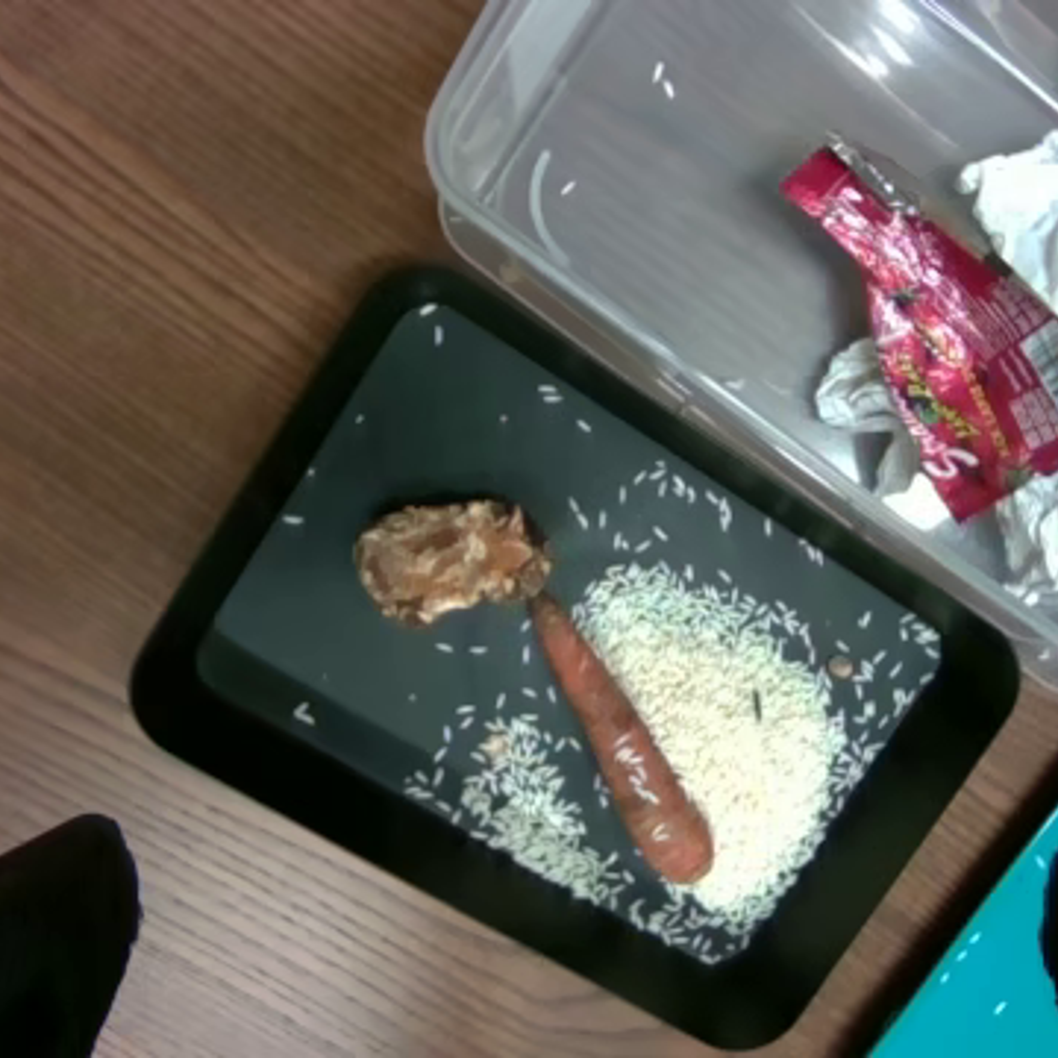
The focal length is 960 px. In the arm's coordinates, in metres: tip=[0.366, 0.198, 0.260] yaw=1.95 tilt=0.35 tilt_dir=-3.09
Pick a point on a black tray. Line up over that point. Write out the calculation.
Black tray: at (274, 633)
Where the gripper would land: (511, 540)
Gap right in the image ≈ -0.087 m
Gap up in the image ≈ -0.037 m
Image right, in the arm's axes = (cos(yaw), sin(yaw)) = (cos(1.95), sin(1.95)) = (-0.370, 0.929)
Image up, in the arm's axes = (-sin(yaw), cos(yaw)) = (-0.929, -0.370)
Move = gap right * image right + gap up * image up = -0.087 * (-0.370, 0.929) + (-0.037) * (-0.929, -0.370) = (0.067, -0.067) m
New position = tip + move = (0.366, 0.198) + (0.067, -0.067) = (0.433, 0.131) m
Length of the move = sqrt(0.067^2 + (-0.067)^2) = 0.095 m
Already lined up (within 0.02 m)? 0.095 >= 0.02, so no
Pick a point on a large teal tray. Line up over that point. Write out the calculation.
Large teal tray: at (980, 1012)
Where the gripper would land: (511, 540)
Gap right in the image ≈ 0.202 m
Gap up in the image ≈ -0.207 m
Image right, in the arm's axes = (cos(yaw), sin(yaw)) = (cos(1.95), sin(1.95)) = (-0.370, 0.929)
Image up, in the arm's axes = (-sin(yaw), cos(yaw)) = (-0.929, -0.370)
Move = gap right * image right + gap up * image up = 0.202 * (-0.370, 0.929) + (-0.207) * (-0.929, -0.370) = (0.118, 0.264) m
New position = tip + move = (0.366, 0.198) + (0.118, 0.264) = (0.484, 0.462) m
Length of the move = sqrt(0.118^2 + 0.264^2) = 0.289 m
Already lined up (within 0.02 m)? 0.289 >= 0.02, so no
